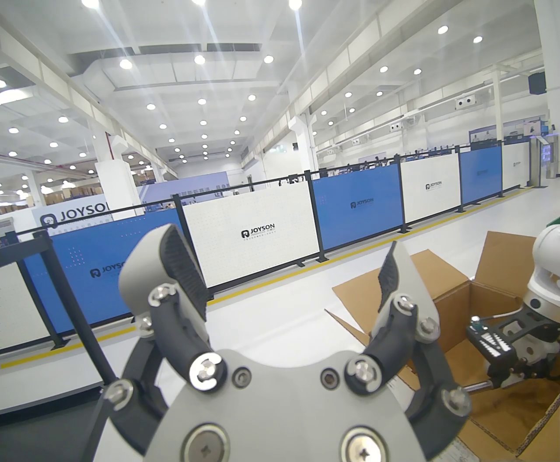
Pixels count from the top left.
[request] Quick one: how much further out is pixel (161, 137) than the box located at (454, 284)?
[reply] Around 10.85 m
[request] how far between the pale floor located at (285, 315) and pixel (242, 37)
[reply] Around 9.40 m
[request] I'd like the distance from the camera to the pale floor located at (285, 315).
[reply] Around 1.79 m
